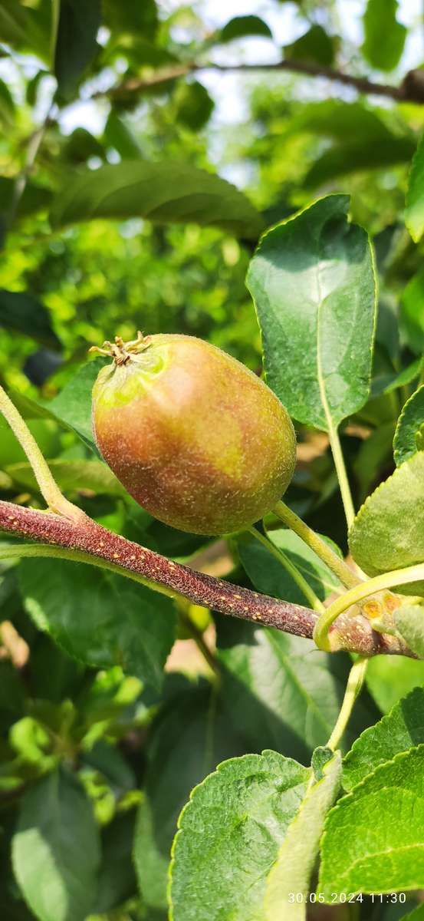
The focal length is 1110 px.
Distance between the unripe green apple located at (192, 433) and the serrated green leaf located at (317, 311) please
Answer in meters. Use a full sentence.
The straight-line distance between the unripe green apple located at (192, 433) and the serrated green leaf located at (317, 311) is 0.063 meters.
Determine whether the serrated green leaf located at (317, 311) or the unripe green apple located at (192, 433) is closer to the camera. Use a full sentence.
Between the serrated green leaf located at (317, 311) and the unripe green apple located at (192, 433), the lens is nearest to the unripe green apple.
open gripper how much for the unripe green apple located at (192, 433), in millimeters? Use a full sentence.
The span of the unripe green apple located at (192, 433) from edge to edge is 35 millimeters.
